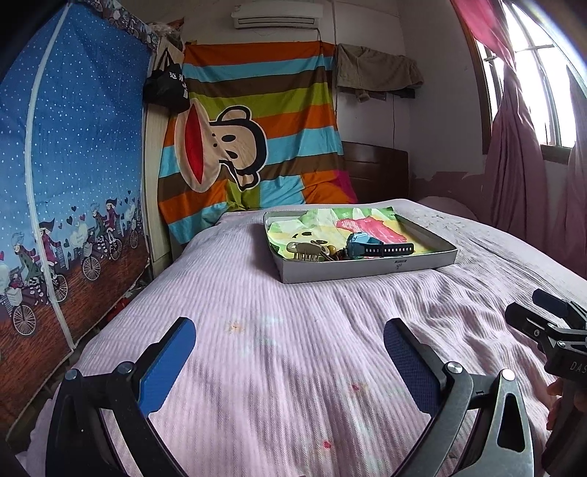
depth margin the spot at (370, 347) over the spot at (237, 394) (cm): 6.2
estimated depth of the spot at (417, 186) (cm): 166.5
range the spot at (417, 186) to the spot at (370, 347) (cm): 191.9
